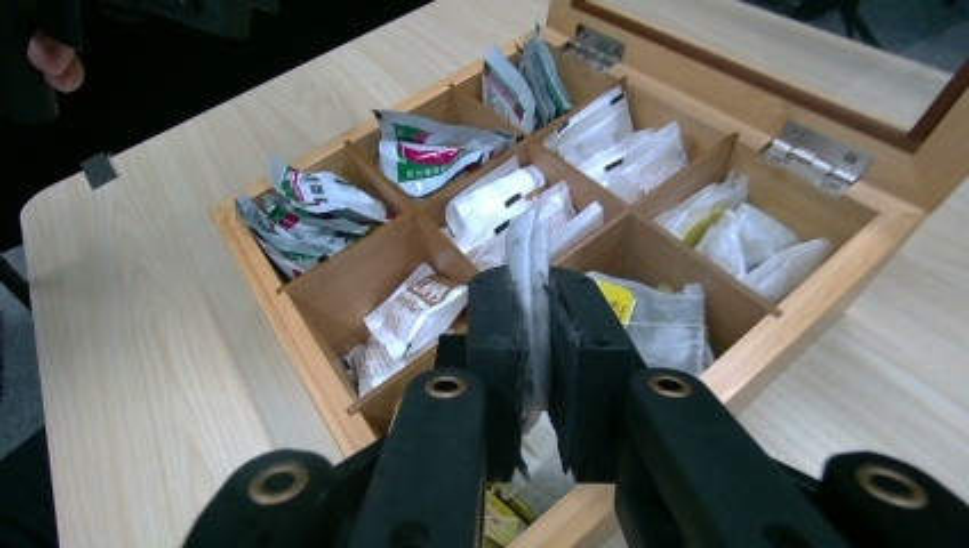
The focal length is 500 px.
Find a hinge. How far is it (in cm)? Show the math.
Pixel: (803, 149)
Edges: (805, 177), (827, 134)
Span in the image = √((827 − 805)² + (177 − 134)²) = 48 px
Real span ≈ 2.0 cm
Depth = focal length × real span / span in the image = 500 × 2.0 / 48 = 20.8 cm
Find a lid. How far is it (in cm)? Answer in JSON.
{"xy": [846, 74], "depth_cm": 36.1}
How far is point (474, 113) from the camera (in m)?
0.28
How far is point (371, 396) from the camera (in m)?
0.18
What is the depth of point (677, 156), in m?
0.25
